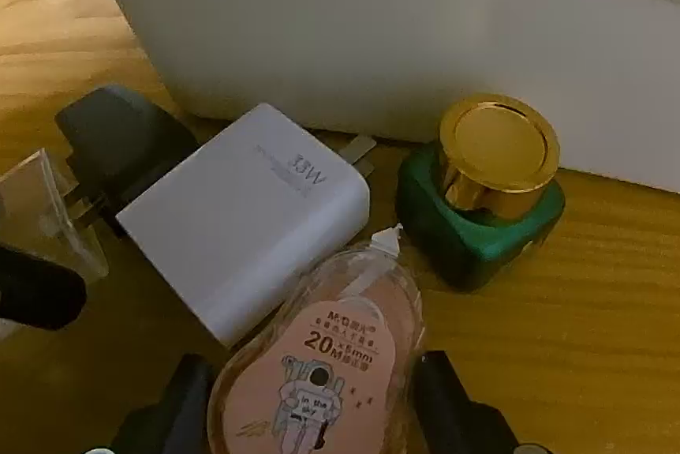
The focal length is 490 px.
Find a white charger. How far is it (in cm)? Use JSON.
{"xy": [262, 202], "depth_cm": 12.6}
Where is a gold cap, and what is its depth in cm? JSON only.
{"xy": [498, 148], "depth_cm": 10.9}
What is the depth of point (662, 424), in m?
0.111
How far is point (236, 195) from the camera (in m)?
0.127
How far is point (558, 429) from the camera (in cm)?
11.5
